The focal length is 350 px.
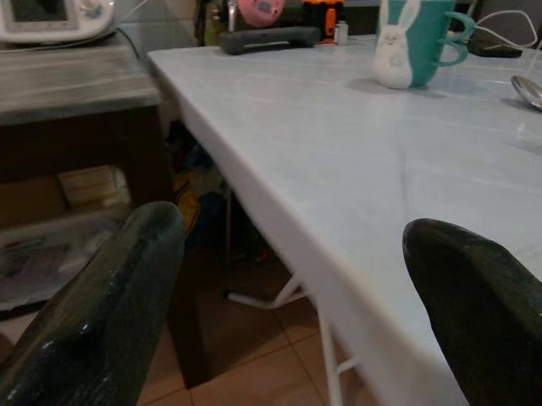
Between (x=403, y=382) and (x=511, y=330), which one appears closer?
(x=511, y=330)

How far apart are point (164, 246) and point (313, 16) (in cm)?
77.5

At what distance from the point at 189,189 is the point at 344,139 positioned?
0.606 metres

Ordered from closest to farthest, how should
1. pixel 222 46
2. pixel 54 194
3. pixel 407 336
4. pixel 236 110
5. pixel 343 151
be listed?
pixel 407 336 < pixel 343 151 < pixel 236 110 < pixel 222 46 < pixel 54 194

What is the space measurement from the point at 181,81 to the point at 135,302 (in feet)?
1.438

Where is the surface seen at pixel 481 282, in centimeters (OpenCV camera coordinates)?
(4.1, 1.6, 6.9)

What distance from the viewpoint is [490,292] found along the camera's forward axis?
0.066 m

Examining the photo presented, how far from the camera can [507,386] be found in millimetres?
62

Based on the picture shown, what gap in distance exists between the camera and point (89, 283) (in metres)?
0.062

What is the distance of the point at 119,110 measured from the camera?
411 millimetres

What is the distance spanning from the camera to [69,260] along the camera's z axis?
79.8 centimetres

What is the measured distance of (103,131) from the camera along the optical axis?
41.8 centimetres

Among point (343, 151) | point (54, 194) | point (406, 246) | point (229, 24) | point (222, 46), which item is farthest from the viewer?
point (54, 194)

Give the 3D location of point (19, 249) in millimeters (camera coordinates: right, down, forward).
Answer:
(-623, 116, 834)

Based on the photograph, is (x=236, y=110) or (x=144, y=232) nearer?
(x=144, y=232)

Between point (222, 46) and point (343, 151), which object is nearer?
point (343, 151)

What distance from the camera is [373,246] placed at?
17.4 centimetres

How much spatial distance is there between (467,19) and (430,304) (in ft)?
1.252

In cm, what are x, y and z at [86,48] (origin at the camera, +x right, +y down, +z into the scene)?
(-36.2, -29.3, 65.7)

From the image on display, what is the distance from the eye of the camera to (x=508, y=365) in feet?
0.200

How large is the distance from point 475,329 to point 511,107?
1.259 feet

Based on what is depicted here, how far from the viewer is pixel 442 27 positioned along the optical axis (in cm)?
37.3

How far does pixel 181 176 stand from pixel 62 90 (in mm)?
423
